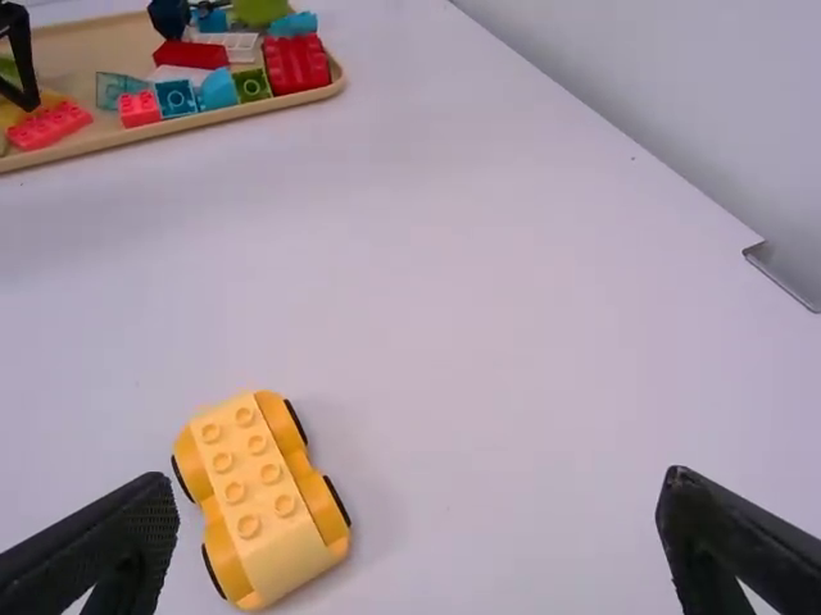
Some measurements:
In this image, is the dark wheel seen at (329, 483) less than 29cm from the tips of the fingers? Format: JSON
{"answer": true}

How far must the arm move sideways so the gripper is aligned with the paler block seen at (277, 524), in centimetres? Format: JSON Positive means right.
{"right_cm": -5.6}

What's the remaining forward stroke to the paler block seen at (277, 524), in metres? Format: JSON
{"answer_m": 0.077}

